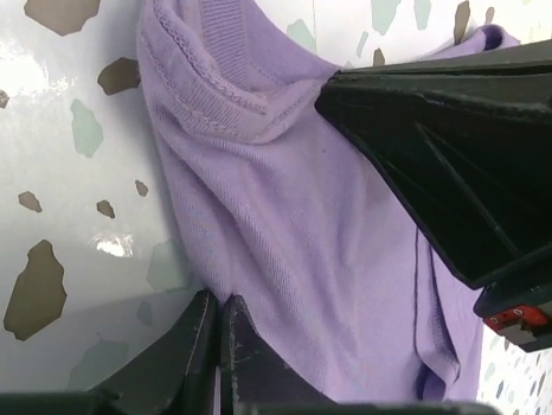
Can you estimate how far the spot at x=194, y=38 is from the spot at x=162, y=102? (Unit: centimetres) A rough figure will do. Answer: 2
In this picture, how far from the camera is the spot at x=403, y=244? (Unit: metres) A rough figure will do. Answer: 0.22
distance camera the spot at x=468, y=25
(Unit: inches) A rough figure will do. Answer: 10
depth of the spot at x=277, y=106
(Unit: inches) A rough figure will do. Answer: 6
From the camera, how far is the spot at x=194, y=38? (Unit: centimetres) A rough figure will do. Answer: 12
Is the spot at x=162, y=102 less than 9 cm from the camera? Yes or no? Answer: no
